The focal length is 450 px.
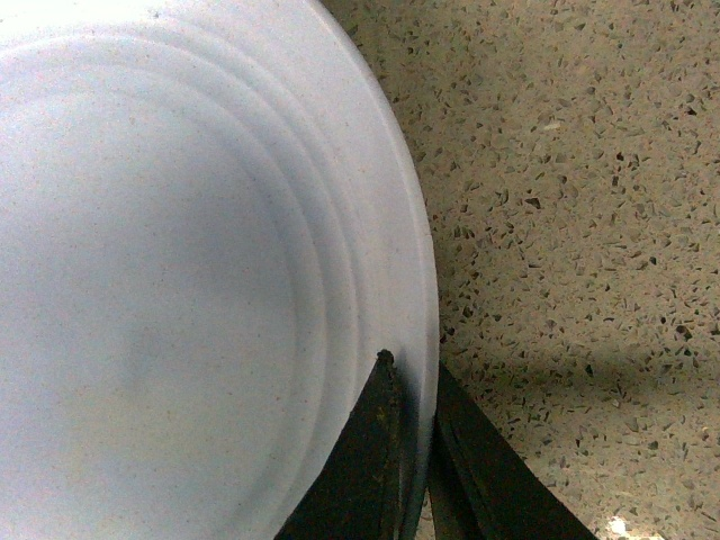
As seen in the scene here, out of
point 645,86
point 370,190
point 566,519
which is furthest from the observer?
point 645,86

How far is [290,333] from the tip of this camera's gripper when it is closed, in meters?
0.032

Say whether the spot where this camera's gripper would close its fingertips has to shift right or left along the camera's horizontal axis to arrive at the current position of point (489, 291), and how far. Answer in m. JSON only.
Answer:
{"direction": "right", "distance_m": 0.027}

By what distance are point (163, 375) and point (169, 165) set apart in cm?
5.8

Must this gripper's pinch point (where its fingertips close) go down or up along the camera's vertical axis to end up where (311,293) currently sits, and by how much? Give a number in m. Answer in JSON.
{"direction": "up", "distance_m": 0.018}

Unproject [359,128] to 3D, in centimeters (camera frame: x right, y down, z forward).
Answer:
(0.0, -3.1, 9.5)

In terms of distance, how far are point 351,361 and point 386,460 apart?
0.140ft

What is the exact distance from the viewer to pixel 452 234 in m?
0.121

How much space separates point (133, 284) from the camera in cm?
12.3

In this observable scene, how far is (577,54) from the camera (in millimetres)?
123

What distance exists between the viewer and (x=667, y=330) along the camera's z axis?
11.4cm

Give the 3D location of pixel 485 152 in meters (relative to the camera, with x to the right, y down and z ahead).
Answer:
(0.034, -0.034, 0.123)

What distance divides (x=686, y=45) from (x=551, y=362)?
0.306 feet

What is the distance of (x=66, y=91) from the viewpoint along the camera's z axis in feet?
0.433

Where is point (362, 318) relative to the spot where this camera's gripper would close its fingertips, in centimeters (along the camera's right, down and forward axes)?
(-0.7, -1.2, 0.9)

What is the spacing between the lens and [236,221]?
0.122 m

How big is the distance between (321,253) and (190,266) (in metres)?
0.037

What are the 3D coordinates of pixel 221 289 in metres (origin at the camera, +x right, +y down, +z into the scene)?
(-0.037, 0.004, 0.121)

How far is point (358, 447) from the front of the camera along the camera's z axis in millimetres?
72

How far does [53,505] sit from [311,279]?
0.307 ft

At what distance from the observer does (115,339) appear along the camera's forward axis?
122 millimetres

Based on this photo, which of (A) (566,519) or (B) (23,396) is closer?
(A) (566,519)

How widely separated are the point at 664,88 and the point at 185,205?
134mm

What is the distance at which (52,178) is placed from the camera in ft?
0.424

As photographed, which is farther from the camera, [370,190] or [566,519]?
[370,190]

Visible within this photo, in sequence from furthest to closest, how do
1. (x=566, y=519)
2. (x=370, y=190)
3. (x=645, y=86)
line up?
(x=645, y=86) > (x=370, y=190) > (x=566, y=519)
